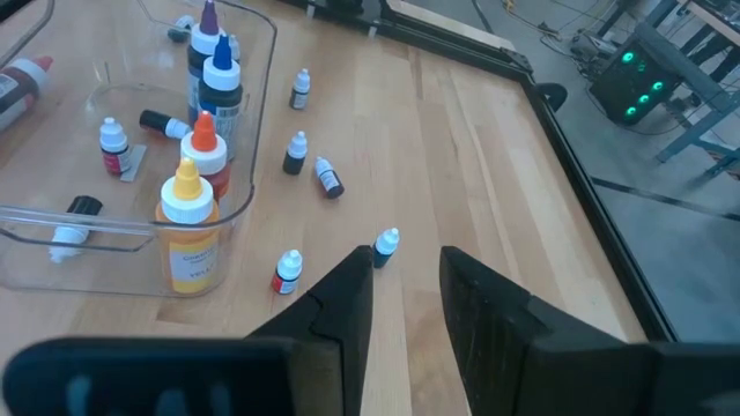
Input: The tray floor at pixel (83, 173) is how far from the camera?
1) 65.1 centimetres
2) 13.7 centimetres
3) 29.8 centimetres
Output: 3)
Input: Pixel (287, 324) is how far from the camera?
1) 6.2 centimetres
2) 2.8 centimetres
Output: 1)
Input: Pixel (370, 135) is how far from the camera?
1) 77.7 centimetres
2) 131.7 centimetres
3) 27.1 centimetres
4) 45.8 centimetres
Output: 4)
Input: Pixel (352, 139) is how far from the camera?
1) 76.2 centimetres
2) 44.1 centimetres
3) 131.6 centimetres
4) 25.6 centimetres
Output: 2)
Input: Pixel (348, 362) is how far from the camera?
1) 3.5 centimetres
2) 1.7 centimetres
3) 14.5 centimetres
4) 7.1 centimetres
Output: 4)
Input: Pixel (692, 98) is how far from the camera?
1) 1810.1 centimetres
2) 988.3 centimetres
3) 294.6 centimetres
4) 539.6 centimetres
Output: 3)
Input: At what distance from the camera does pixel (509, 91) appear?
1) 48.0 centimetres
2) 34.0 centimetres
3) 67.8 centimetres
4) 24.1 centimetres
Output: 3)
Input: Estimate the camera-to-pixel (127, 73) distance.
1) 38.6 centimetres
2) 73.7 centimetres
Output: 1)
